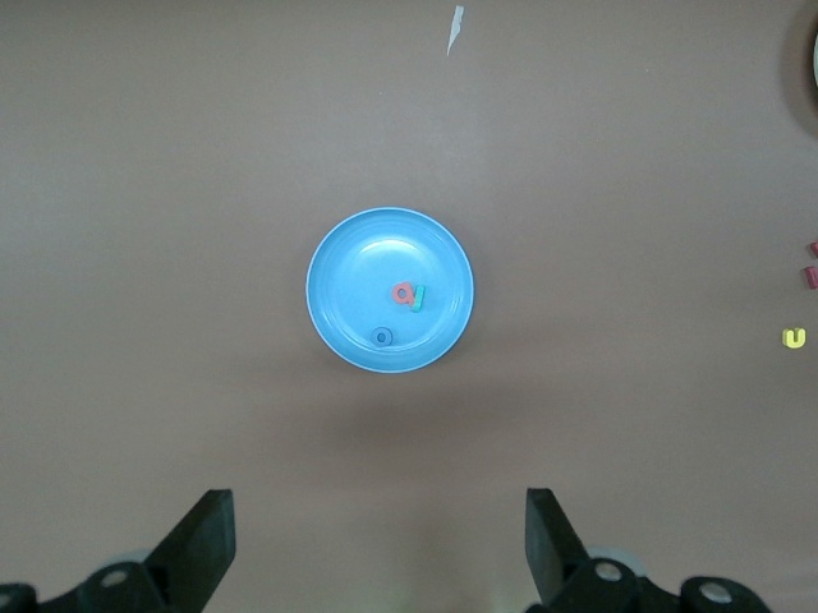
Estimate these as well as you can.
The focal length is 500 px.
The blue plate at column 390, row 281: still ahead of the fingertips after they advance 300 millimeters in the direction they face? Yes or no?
yes

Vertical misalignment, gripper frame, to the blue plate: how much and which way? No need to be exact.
up: 61 millimeters

